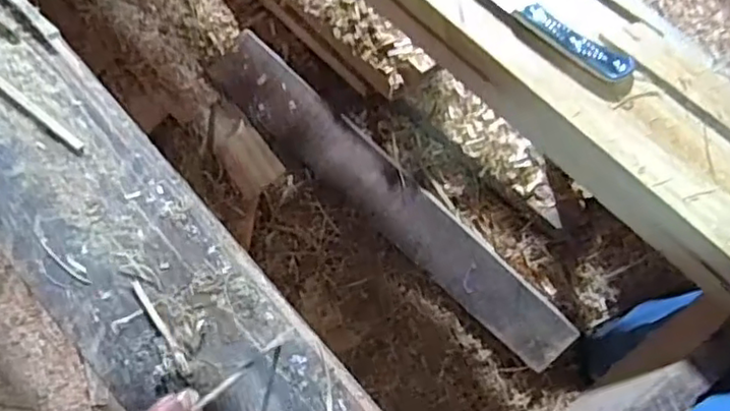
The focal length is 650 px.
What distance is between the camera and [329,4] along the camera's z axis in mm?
793

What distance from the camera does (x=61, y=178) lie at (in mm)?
516

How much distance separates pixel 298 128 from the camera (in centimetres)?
89.7

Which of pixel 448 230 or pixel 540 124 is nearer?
pixel 540 124

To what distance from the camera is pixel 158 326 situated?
19.11 inches

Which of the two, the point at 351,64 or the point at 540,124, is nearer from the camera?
the point at 540,124

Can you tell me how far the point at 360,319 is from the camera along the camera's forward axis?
0.90 m

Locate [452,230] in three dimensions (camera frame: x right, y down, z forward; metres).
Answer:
(0.118, 0.033, 0.876)

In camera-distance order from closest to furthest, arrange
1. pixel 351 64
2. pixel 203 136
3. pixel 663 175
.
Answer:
pixel 663 175 → pixel 351 64 → pixel 203 136

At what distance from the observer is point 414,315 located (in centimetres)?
91.2

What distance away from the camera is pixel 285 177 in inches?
36.51

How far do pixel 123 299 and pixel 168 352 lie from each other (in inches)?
2.18

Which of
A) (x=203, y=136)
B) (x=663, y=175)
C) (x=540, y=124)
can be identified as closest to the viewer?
(x=663, y=175)

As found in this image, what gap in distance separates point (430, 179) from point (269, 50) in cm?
28.1

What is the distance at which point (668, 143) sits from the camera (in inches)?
19.26

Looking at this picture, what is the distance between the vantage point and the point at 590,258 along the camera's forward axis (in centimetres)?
93.2

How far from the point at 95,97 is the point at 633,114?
0.43m

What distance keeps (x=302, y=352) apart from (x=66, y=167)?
238mm

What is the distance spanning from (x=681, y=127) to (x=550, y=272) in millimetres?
437

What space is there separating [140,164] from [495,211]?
0.52 meters

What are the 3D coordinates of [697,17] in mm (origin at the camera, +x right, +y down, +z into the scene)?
(550, -310, 1080)

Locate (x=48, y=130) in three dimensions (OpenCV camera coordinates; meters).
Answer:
(-0.254, -0.060, 0.525)

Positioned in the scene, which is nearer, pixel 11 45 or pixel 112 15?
pixel 11 45
